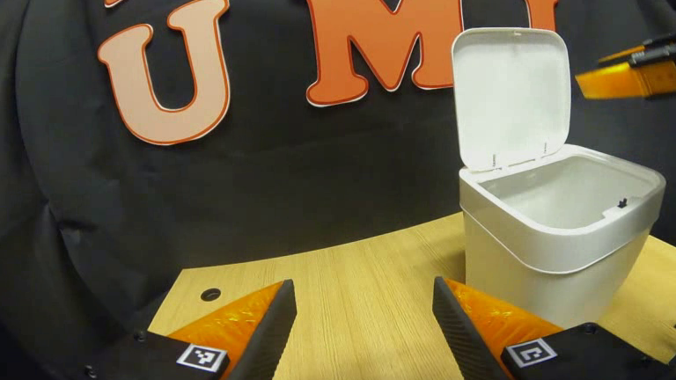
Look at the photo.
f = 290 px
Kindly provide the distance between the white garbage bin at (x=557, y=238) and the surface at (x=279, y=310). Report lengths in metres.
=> 0.207 m
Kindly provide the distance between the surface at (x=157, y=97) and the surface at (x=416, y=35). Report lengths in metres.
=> 0.522 m
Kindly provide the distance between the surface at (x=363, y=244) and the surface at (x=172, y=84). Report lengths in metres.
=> 0.581 m
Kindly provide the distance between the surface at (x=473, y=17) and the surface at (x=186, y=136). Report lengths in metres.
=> 0.657 m
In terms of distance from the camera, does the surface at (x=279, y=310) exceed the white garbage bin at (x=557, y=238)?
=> no
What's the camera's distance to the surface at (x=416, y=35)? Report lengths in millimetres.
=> 454 mm
